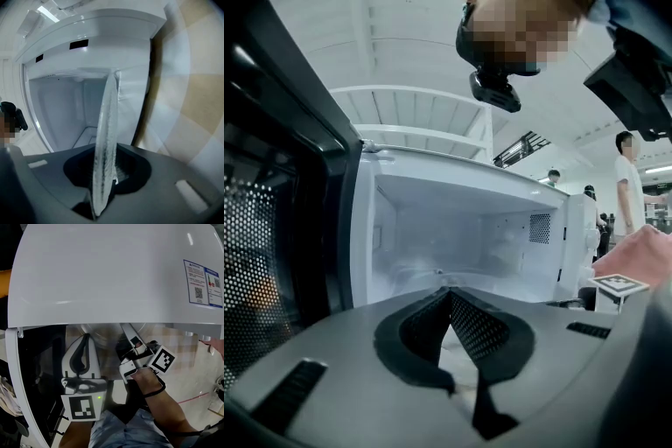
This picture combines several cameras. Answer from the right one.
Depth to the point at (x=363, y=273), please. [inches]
Somewhere near 4.3 in.
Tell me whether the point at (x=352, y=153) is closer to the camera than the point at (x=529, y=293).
Yes.
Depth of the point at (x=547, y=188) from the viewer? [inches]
It's roughly 7.0 in from the lens.
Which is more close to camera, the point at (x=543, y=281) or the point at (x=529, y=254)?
the point at (x=543, y=281)
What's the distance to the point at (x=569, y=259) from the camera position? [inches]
It's 7.4 in away.
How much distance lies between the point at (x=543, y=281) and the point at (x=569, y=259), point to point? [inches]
That's roughly 2.5 in.
